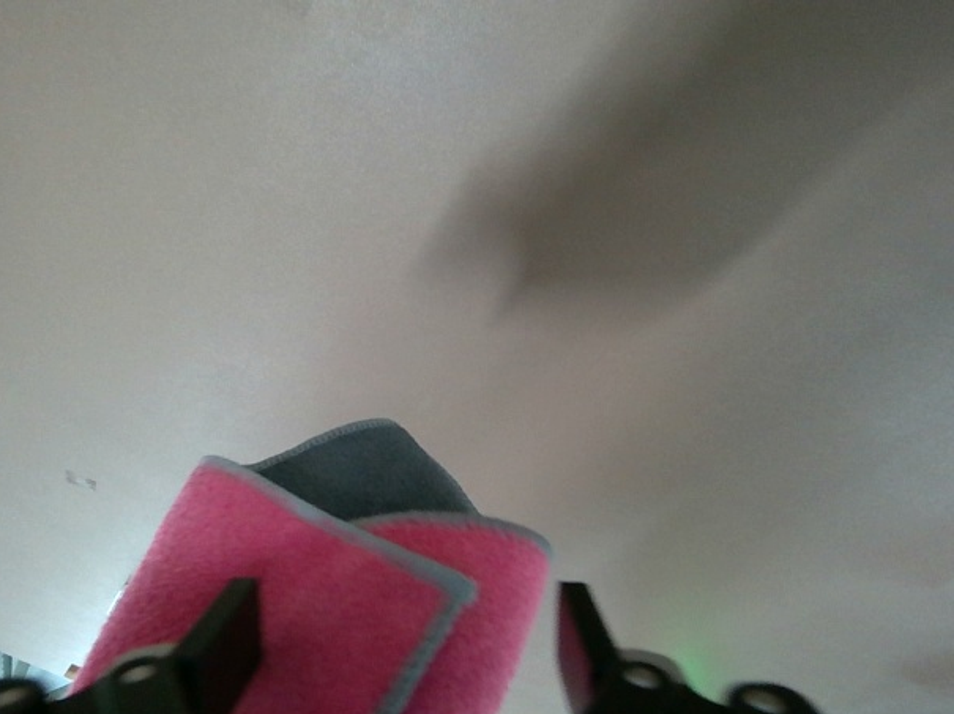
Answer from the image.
L/R offset to the cloth at (339, 607): 17 millimeters to the left.
